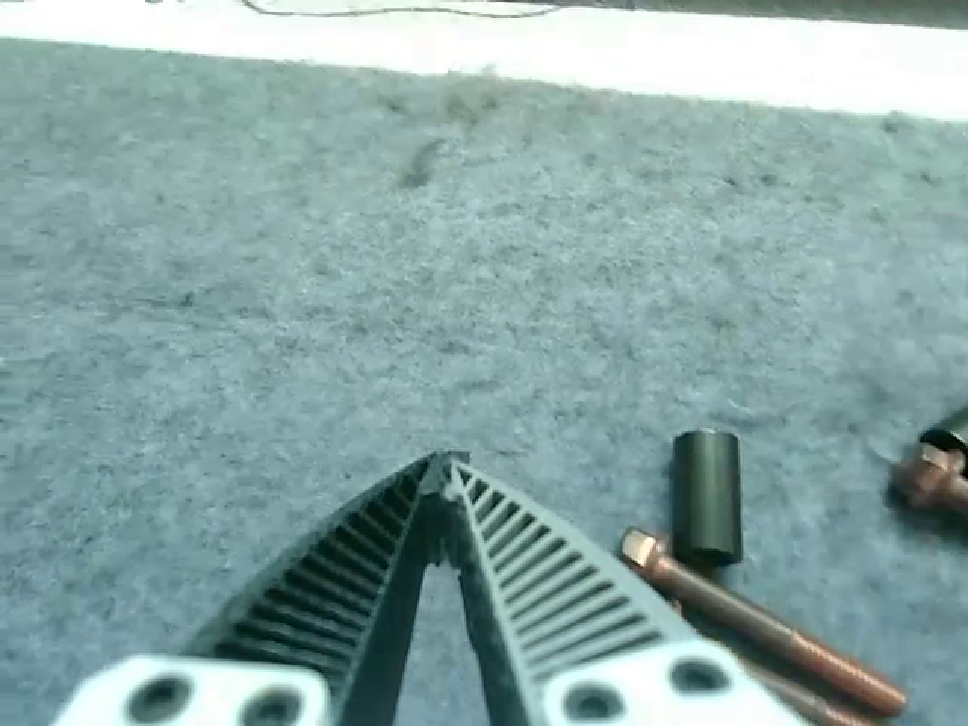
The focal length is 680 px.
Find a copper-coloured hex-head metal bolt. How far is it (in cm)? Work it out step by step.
Pixel: (929, 480)
Endpoints: (928, 507), (936, 447)
Apparent size = √((936 - 928)² + (507 - 447)²) = 61 px
Real size ≈ 1.6 cm
Depth = focal length × real size / apparent size = 680 × 1.6 / 61 = 17.8 cm
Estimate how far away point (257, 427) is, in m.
0.209
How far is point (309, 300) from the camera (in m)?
0.233
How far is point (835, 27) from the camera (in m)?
0.307
